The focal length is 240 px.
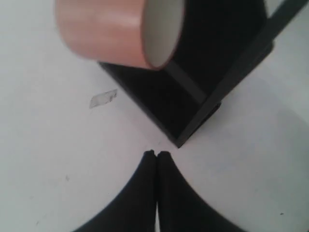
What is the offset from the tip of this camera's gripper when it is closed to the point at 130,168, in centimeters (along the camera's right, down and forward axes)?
(-3.7, 6.7, 25.5)

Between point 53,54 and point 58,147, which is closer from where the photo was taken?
point 58,147

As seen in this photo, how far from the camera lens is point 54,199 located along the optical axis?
343 mm

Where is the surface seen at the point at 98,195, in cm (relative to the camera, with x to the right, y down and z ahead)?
(-8.1, 13.3, 35.2)

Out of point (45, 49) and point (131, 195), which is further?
point (45, 49)

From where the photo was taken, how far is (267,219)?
361 millimetres

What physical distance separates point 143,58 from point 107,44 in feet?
0.10

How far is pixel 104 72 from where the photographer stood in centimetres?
45.1

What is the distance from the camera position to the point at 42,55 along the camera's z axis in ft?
1.48

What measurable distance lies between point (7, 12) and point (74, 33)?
39.0cm

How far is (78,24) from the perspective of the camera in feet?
0.63

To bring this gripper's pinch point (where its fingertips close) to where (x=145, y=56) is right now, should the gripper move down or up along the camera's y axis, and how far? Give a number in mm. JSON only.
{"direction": "up", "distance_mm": 70}

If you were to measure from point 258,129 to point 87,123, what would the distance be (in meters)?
0.30

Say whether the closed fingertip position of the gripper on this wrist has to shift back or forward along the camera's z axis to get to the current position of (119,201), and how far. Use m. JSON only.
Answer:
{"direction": "back", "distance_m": 0.046}

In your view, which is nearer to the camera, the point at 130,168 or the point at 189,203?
the point at 189,203

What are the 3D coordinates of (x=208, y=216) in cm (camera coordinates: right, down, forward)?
(1.5, 3.1, 6.6)

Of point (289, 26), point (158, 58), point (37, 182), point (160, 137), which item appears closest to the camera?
point (158, 58)

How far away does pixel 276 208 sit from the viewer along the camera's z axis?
1.211 feet

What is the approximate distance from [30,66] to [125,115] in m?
0.20

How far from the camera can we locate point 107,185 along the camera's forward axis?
0.36 metres

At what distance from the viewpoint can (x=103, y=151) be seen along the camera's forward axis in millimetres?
381

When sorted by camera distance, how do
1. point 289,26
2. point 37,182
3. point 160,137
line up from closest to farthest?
point 37,182 < point 160,137 < point 289,26

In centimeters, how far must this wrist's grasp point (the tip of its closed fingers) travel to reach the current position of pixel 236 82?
12.1

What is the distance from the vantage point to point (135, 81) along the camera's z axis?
0.43 metres

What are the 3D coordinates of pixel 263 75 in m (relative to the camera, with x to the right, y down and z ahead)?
(0.224, -0.062, 0.490)

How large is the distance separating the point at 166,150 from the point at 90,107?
152 mm

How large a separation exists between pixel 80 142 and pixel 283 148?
1.130 ft
